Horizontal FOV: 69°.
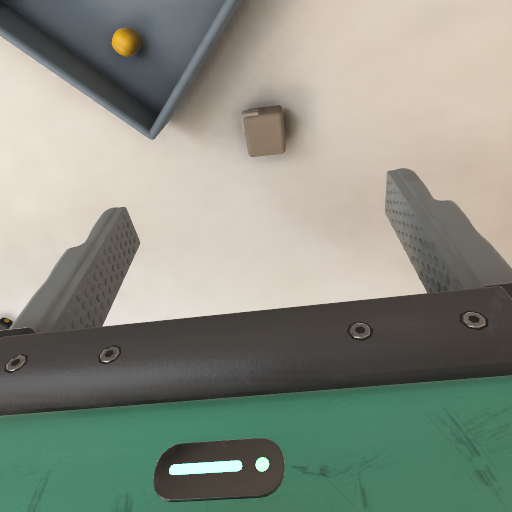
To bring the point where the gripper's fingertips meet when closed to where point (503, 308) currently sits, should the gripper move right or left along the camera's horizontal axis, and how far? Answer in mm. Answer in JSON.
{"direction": "right", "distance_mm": 47}

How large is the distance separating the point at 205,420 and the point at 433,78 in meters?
0.261

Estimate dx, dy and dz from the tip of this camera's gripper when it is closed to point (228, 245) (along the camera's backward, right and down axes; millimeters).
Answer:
(-164, -24, 11)

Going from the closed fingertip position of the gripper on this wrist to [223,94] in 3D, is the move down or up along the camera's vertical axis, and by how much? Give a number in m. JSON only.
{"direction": "up", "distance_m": 0.089}

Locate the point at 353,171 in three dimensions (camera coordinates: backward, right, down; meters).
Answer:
(-0.282, 0.073, -0.064)

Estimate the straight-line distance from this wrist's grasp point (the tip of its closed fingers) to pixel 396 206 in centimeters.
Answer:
5.8

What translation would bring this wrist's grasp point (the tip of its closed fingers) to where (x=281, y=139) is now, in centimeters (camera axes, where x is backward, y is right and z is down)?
(-8.5, 1.7, -5.7)

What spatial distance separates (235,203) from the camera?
0.994 feet

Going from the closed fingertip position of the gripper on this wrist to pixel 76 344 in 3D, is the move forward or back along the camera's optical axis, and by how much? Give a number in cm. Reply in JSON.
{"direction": "back", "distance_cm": 8.3}

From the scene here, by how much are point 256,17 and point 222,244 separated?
171mm

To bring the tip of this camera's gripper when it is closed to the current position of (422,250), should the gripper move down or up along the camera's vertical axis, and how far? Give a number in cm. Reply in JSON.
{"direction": "down", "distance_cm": 1.9}

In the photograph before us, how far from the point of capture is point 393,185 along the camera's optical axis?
0.145m

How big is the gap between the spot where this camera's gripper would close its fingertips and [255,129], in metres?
0.103

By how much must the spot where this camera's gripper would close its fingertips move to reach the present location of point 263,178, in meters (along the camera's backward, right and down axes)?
(-0.125, 0.006, -0.039)

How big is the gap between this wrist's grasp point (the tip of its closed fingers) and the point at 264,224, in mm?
150

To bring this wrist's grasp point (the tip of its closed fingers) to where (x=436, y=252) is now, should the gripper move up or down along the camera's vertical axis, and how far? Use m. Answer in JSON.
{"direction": "down", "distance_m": 0.020}

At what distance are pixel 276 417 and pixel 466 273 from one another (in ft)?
0.223

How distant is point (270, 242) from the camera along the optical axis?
0.324 metres

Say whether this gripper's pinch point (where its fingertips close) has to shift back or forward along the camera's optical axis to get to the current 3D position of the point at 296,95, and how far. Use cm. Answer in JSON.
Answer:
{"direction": "forward", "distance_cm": 8.9}

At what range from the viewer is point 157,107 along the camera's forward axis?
25.4 cm
